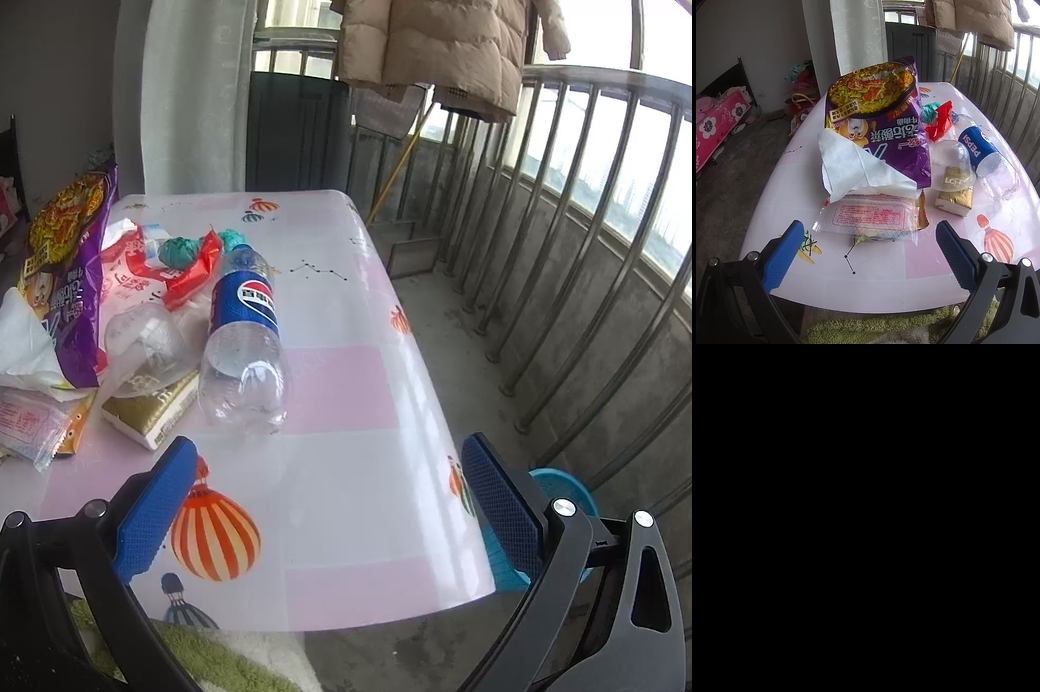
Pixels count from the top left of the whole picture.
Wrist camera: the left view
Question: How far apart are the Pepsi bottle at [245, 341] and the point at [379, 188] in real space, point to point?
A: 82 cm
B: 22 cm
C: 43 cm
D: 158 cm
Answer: D

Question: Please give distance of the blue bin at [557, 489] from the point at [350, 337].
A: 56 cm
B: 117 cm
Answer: A

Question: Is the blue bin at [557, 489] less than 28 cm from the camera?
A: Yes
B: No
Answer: B

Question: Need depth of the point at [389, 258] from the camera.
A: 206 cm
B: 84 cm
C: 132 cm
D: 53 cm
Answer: C

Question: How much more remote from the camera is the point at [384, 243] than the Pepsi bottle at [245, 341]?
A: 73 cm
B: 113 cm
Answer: B

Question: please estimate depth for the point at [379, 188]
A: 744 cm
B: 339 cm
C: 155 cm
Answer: C

